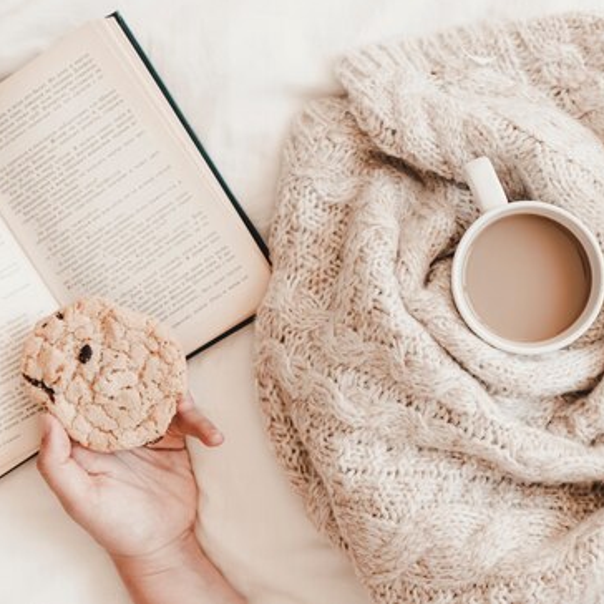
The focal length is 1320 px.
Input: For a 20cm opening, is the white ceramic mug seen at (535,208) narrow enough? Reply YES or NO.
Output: YES.
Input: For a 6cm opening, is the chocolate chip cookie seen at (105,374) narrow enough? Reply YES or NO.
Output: NO.
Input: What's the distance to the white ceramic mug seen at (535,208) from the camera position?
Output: Roughly 71.6cm from the viewpoint.
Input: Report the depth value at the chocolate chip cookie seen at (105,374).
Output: Roughly 75.6cm.
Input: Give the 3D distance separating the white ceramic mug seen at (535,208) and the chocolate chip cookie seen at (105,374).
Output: Approximately 26.0cm.
